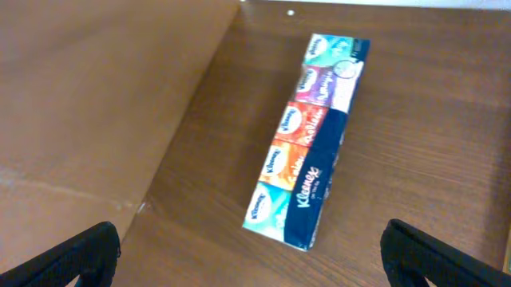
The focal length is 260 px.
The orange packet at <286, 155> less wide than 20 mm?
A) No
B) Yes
A
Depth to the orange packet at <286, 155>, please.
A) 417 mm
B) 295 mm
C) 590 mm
B
